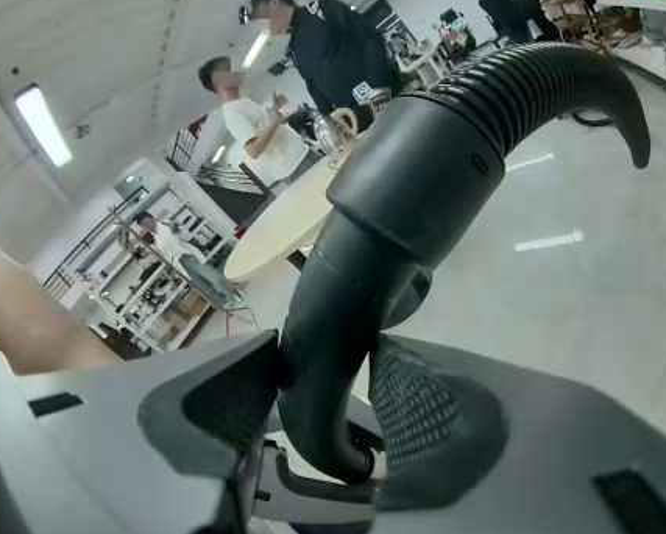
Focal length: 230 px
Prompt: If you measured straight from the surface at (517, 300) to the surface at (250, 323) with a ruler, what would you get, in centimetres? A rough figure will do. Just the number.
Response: 203

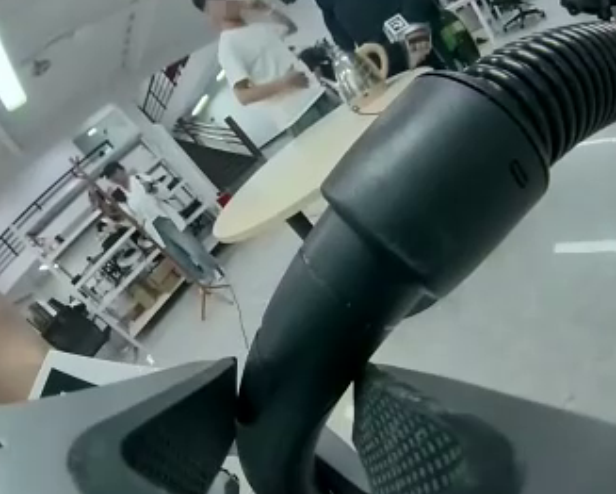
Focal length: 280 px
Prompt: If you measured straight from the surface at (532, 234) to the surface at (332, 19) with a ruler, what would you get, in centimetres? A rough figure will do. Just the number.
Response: 124

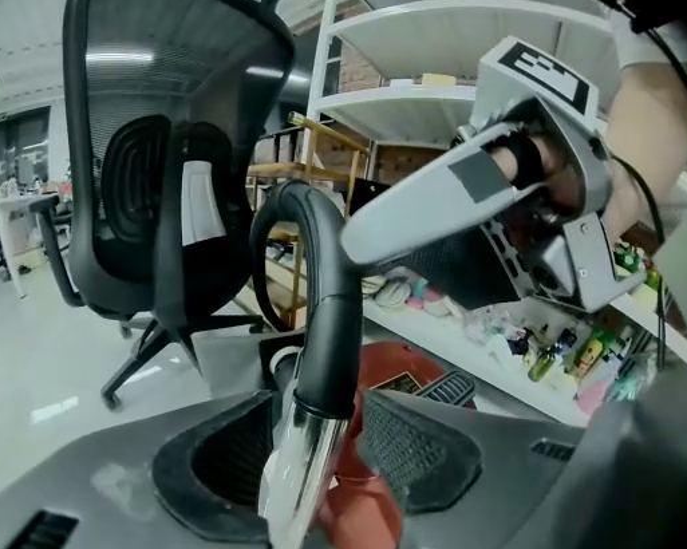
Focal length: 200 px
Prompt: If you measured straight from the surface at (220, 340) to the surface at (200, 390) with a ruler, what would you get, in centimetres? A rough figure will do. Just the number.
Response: 47

